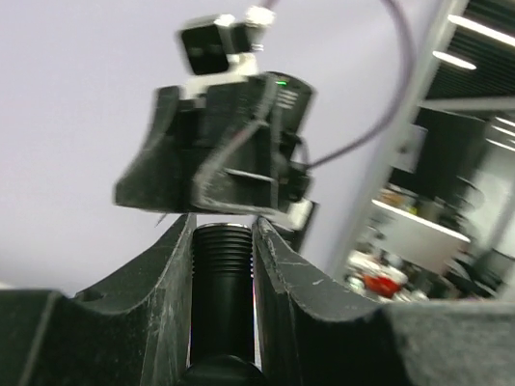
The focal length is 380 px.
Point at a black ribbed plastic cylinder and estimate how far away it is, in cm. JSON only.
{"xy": [223, 326], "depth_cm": 11.7}
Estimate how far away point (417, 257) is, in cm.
108.2
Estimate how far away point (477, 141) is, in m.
0.853
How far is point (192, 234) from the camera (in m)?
0.130
